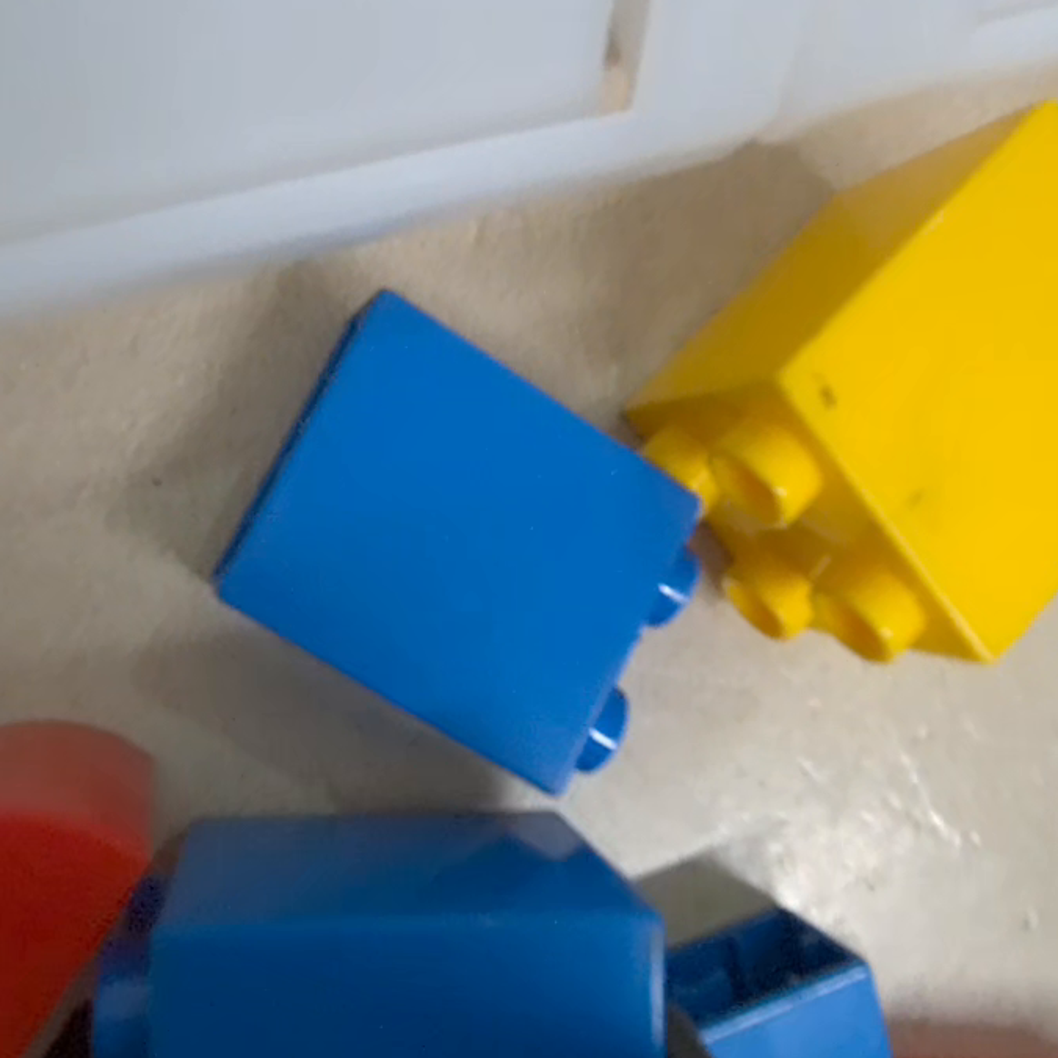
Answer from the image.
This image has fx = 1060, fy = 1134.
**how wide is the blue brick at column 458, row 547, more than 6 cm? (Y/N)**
N

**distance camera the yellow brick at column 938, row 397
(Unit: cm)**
9.4 cm

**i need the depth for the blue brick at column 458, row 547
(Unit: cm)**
10.1 cm

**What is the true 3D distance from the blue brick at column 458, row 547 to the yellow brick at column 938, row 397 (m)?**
0.045 m

